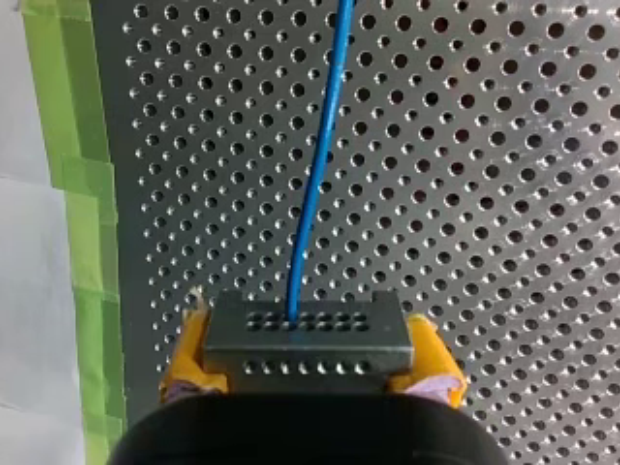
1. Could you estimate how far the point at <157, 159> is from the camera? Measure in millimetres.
399 millimetres
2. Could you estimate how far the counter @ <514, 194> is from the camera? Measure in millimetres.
356 millimetres
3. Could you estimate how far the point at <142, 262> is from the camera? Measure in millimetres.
436 millimetres
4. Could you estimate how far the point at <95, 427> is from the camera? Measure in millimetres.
520 millimetres
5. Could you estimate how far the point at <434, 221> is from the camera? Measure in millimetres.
374 millimetres
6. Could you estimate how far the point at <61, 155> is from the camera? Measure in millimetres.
416 millimetres
